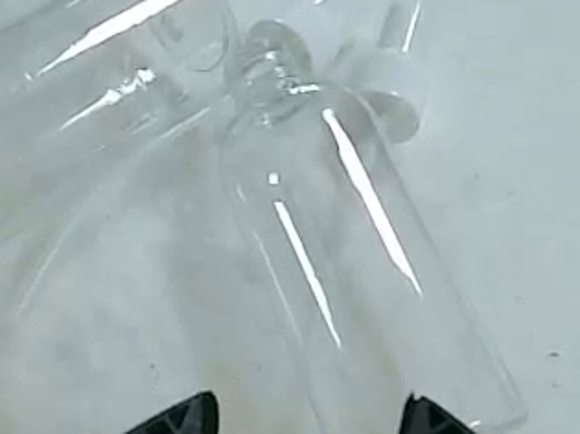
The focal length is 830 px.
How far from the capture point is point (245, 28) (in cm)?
26.7

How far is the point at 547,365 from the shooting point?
220 millimetres

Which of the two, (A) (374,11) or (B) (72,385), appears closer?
(B) (72,385)

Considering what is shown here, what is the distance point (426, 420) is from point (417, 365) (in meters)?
0.085

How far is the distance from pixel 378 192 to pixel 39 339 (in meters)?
0.103

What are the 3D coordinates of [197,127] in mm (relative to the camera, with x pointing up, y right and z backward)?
(25, -26, -239)

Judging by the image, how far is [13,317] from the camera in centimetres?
19.5

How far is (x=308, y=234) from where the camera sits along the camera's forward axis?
0.226 metres

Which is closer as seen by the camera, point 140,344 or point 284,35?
point 140,344

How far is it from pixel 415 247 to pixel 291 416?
0.064 m

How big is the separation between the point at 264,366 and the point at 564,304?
0.294 ft

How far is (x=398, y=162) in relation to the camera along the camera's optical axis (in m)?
0.248

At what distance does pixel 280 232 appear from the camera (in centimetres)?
22.5

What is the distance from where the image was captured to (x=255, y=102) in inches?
9.80

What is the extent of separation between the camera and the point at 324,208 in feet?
0.761

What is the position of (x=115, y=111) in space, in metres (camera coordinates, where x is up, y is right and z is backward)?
(0.029, -0.049, -0.237)

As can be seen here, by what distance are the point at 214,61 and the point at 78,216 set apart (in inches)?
2.74

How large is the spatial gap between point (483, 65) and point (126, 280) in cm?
14.3

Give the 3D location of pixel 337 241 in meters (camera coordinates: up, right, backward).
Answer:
(-0.007, 0.013, -0.227)

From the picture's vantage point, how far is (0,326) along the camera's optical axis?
0.193 m
